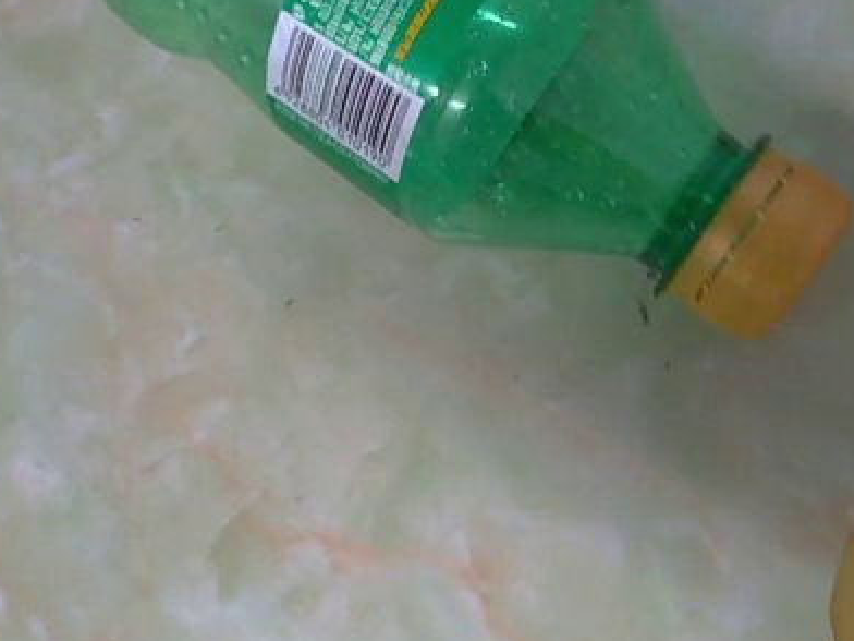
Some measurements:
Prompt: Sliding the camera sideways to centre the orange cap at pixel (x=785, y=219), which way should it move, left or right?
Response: Right.

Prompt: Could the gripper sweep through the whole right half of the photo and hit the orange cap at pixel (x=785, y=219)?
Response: Yes.

